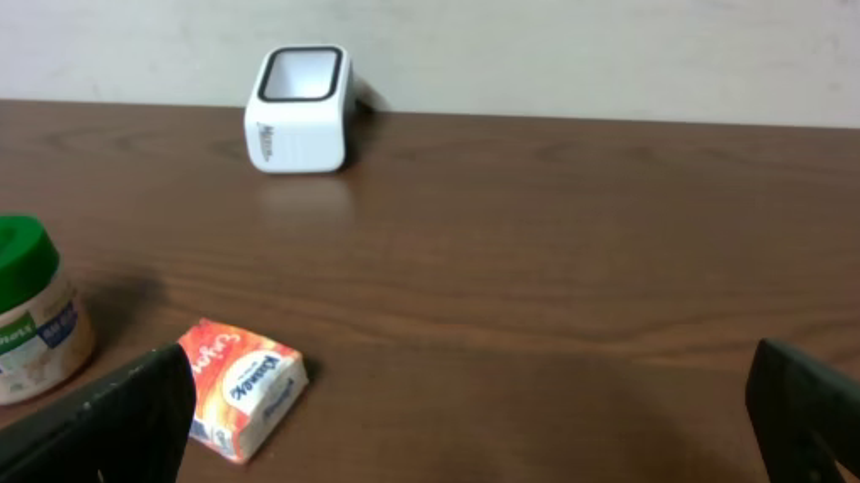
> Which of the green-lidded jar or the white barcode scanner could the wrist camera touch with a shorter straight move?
the green-lidded jar
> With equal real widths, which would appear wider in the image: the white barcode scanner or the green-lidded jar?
the green-lidded jar
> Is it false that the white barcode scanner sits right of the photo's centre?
yes
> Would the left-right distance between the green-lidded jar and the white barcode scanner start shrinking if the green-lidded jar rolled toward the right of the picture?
yes
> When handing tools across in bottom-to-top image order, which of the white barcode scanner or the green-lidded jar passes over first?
the green-lidded jar
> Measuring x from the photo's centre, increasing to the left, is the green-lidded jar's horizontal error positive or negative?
positive
